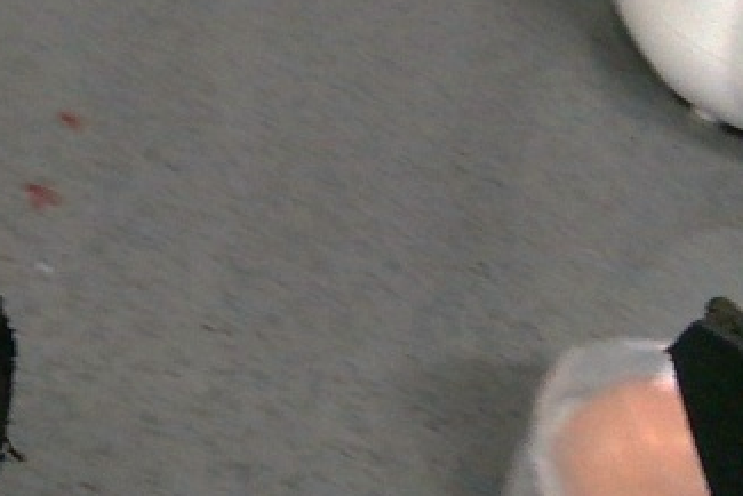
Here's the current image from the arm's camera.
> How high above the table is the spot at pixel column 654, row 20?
4.3 cm.
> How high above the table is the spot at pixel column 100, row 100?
0.0 cm.
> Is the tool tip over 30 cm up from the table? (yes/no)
No.
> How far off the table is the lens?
22.2 cm.
